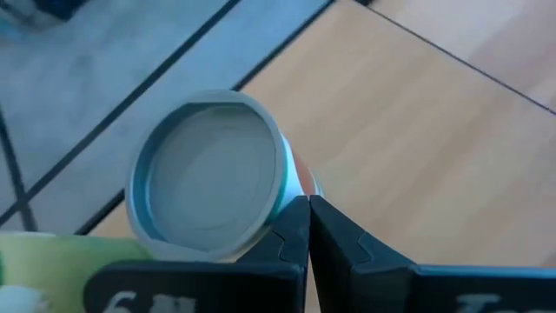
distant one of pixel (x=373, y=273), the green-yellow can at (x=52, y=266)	the green-yellow can at (x=52, y=266)
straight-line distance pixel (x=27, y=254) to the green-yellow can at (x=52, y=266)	1.1 centimetres
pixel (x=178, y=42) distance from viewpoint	161.2 centimetres
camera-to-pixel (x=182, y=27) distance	164.4 centimetres
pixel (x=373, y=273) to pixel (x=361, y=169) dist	12.7 centimetres
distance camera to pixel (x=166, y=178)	11.6 centimetres
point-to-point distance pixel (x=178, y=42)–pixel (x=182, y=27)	10.6 centimetres
